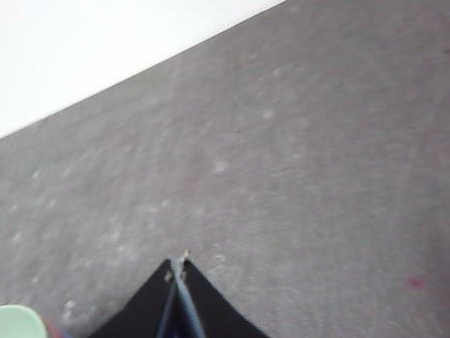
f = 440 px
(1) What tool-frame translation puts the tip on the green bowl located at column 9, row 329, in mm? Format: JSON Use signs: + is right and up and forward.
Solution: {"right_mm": -132, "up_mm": -161, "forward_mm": 182}
